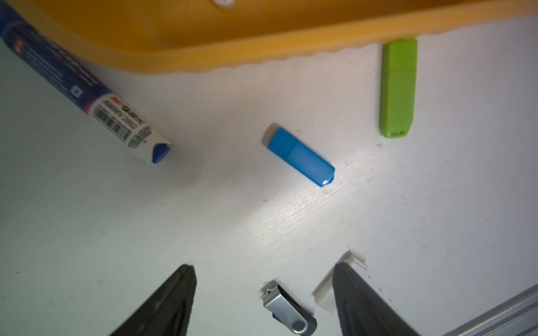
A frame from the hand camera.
sideways alignment to the blue-and-white marker seen at (87, 87)	10.3cm left.
distance from fingertips to the green flash drive seen at (398, 87)	13.2cm.
shift to point the fingers at the blue flash drive seen at (301, 157)	2.3cm right; 3.4cm up.
the blue-and-white marker seen at (87, 87) above/below tool axis (wrist cam)	7.7cm up.
